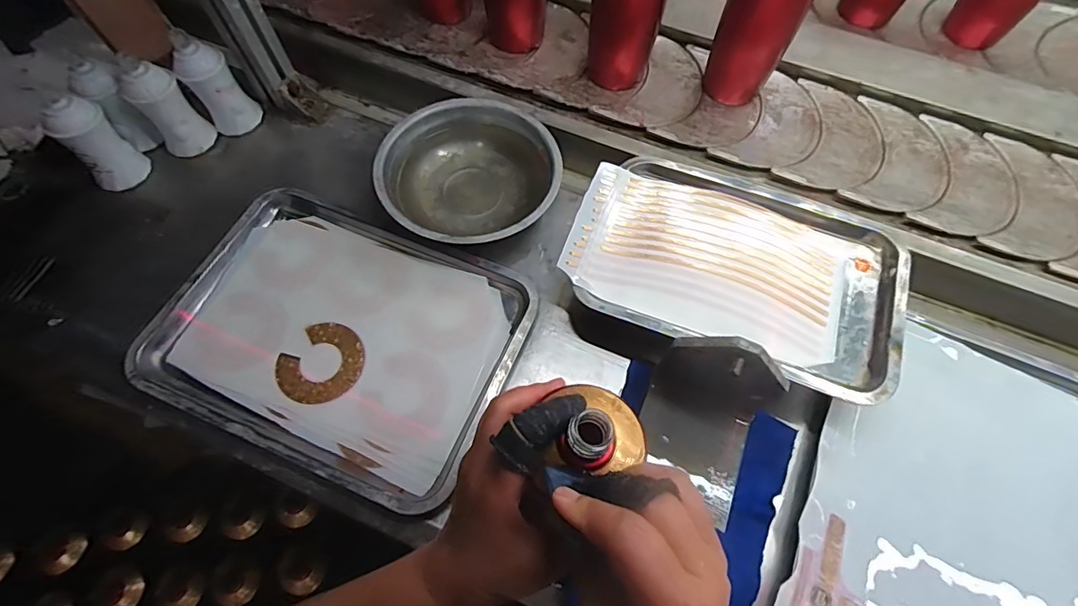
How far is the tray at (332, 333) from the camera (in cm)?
51.5
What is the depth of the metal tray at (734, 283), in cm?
50.1
